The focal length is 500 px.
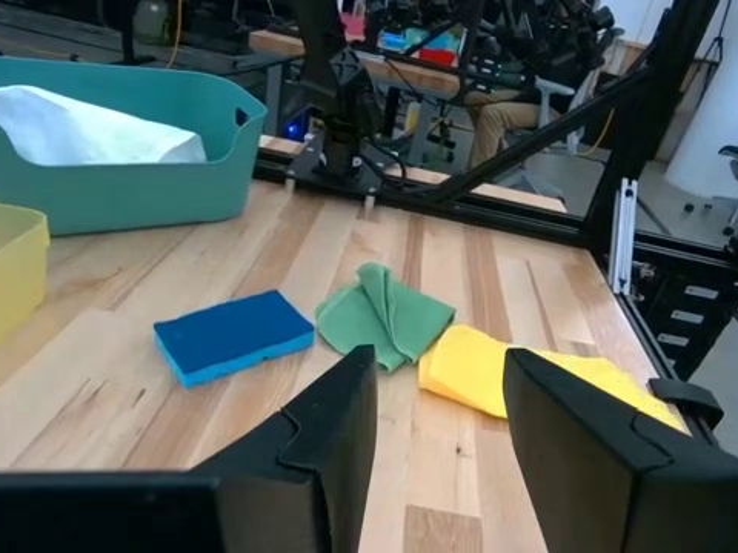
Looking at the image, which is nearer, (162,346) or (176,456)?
(176,456)

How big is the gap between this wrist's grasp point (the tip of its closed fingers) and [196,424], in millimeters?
284

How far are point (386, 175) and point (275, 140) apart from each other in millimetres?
227

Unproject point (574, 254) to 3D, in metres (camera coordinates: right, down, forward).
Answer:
(0.294, -0.032, 0.697)

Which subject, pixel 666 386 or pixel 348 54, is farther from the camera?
pixel 348 54

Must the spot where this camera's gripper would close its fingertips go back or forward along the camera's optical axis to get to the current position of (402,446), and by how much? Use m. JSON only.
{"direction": "forward", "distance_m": 0.245}

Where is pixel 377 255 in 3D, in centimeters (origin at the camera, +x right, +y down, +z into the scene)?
(1.1, -2.4, 59.3)

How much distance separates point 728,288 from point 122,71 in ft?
2.895

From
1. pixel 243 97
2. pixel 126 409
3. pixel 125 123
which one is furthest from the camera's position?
pixel 243 97

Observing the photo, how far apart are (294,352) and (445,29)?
1.823m

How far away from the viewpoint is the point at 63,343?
38.9 centimetres

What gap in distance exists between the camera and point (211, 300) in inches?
18.38

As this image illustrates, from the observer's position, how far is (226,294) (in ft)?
1.567

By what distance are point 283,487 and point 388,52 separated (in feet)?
6.713

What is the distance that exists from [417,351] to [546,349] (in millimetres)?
146

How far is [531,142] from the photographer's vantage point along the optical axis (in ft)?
2.184

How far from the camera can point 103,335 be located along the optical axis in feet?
1.324

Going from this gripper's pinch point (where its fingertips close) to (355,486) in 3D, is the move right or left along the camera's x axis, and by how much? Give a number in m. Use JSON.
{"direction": "left", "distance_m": 0.019}

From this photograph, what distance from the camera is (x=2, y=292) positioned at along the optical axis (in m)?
0.370

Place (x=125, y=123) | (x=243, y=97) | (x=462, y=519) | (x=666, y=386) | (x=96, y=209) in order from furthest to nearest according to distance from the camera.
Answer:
(x=243, y=97) > (x=125, y=123) > (x=96, y=209) > (x=666, y=386) > (x=462, y=519)

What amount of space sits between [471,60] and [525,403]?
207.8cm

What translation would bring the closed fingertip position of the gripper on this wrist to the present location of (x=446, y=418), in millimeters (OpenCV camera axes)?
(43, 90, 273)

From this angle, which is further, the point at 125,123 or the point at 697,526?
the point at 125,123

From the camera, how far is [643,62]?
1.932ft

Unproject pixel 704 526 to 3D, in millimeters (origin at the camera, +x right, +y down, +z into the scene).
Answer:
(32, 24, 45)

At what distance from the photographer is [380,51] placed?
1.912m

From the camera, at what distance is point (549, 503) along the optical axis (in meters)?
0.080
